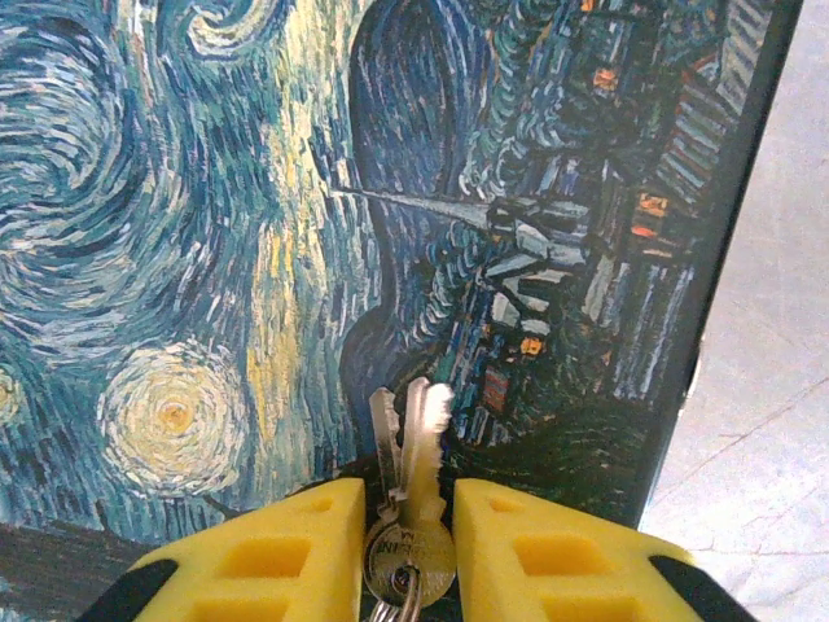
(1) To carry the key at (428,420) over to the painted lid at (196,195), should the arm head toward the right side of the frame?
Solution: no
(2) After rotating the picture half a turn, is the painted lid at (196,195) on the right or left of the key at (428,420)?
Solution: right
